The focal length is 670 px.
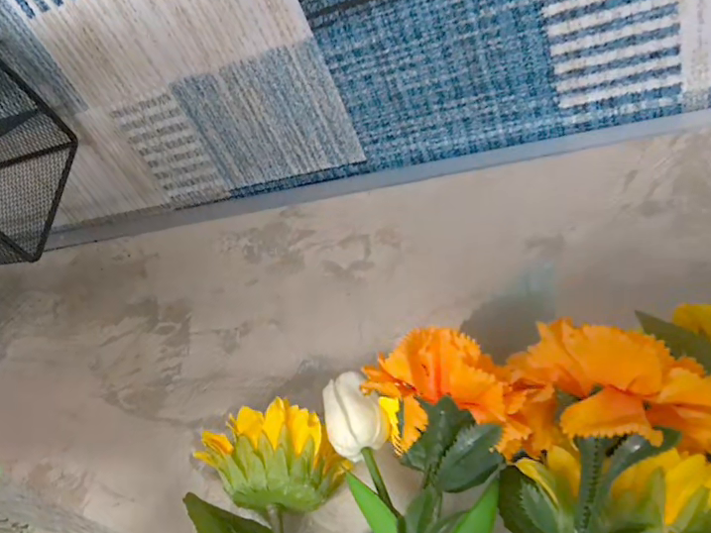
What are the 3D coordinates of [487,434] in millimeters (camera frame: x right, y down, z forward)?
(52, 67, 290)

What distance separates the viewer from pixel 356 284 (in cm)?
47.9

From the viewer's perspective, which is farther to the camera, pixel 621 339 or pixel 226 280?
pixel 226 280

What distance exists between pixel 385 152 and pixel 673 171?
197 mm

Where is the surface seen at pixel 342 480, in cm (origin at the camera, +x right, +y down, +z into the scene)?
(-0.9, 11.8, 38.7)

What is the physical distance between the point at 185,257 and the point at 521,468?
35.0 centimetres

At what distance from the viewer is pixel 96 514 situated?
1.445 ft

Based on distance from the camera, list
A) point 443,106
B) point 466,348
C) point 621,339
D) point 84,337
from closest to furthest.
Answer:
point 621,339, point 466,348, point 443,106, point 84,337

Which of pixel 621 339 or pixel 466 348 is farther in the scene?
pixel 466 348

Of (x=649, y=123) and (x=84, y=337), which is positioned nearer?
(x=649, y=123)

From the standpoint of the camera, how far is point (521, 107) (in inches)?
19.86

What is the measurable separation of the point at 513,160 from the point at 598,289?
12.1 centimetres

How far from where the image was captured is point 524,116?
20.06 inches

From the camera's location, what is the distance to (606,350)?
26.4 cm

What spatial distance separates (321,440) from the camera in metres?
0.365

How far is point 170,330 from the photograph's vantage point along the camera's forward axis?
521 mm

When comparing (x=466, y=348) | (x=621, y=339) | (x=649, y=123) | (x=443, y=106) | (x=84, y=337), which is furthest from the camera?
(x=84, y=337)

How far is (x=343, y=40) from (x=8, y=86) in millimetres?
284

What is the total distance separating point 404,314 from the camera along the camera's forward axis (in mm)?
450

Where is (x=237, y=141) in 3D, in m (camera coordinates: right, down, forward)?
(-0.102, -0.096, 0.562)

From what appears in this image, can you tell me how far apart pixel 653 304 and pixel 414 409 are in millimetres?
158

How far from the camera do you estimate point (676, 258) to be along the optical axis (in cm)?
40.9

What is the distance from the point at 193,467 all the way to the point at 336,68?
0.927 ft
